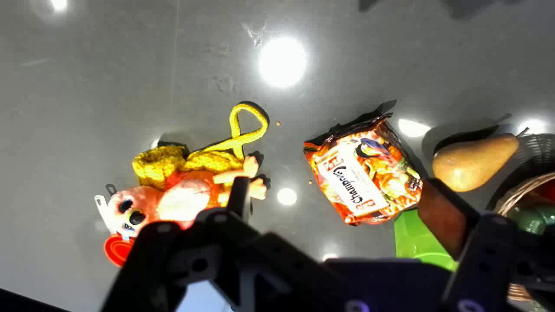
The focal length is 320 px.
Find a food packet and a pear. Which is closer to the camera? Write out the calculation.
Food packet: pixel (369, 181), depth ≈ 46.3 cm
Pear: pixel (467, 163), depth ≈ 40.4 cm
Compare the depths: 40.4 < 46.3
Closer: pear
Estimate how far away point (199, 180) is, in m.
0.48
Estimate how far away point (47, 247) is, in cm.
73.8
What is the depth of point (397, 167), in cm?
44.5
